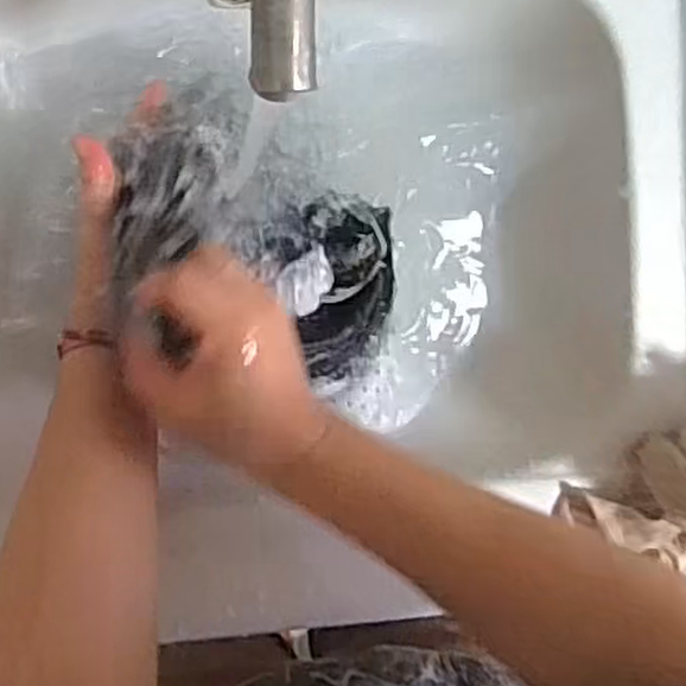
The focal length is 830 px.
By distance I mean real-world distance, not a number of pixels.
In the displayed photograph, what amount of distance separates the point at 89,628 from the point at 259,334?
0.15 meters

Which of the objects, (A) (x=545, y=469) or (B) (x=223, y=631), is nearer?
(B) (x=223, y=631)

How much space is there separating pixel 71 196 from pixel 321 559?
0.815 feet

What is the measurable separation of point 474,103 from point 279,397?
0.24 meters

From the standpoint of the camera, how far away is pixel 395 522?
423mm

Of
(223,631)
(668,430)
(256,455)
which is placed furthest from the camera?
(668,430)

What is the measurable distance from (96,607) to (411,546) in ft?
0.48

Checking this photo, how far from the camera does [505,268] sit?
558 millimetres

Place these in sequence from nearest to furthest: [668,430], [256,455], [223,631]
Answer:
[256,455] < [223,631] < [668,430]

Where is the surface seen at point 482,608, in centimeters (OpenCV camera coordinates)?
(5.7, 11.3, 42.4)

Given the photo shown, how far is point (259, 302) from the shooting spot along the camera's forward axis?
16.07 inches

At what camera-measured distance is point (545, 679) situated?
1.384ft

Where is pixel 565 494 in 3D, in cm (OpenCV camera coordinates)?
(12.0, 7.9, 53.7)

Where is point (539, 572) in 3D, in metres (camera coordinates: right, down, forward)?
(0.081, 0.096, 0.421)

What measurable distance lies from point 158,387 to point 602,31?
1.048 ft

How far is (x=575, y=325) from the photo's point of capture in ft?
1.79

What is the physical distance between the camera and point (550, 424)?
0.55 meters

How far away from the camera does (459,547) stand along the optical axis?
42.5 cm

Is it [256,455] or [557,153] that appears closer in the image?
[256,455]

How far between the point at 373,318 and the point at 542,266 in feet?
0.35

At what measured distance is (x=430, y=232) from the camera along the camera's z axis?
1.852 feet

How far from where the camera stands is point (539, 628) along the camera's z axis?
1.379 ft
